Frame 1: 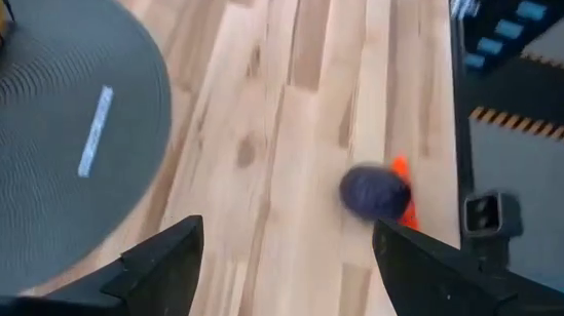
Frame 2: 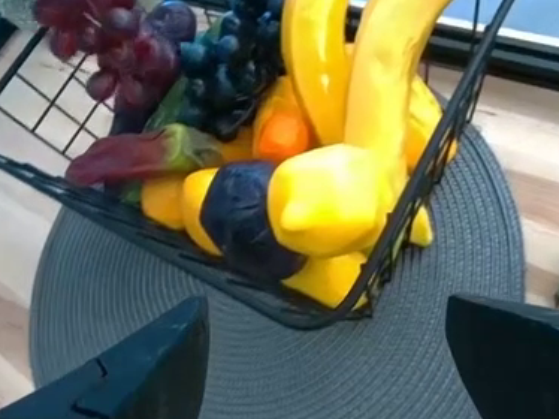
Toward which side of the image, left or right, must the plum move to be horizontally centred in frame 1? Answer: left
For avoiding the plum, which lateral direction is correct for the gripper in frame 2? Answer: right
